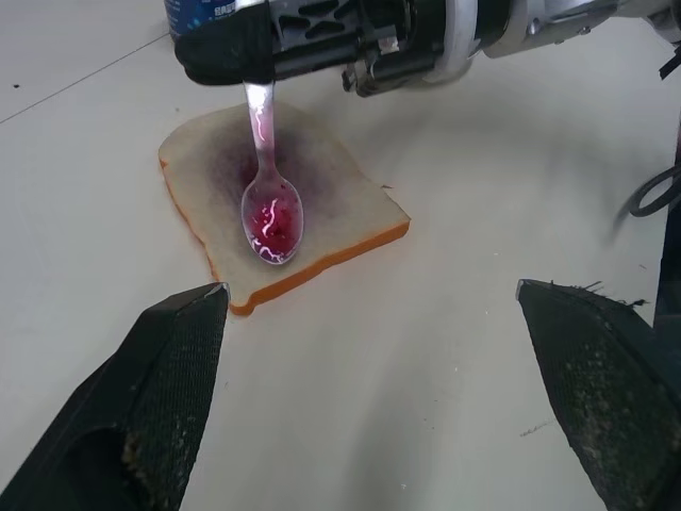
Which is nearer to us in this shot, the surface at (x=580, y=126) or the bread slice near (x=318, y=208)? bread slice near (x=318, y=208)
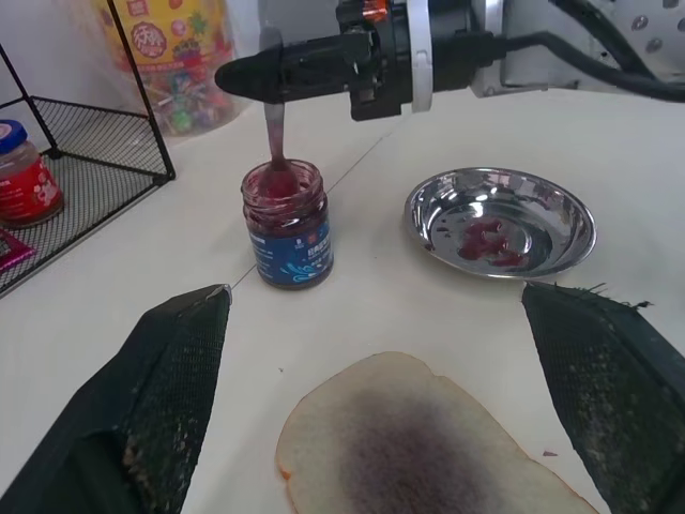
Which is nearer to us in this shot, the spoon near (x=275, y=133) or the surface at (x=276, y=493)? surface at (x=276, y=493)
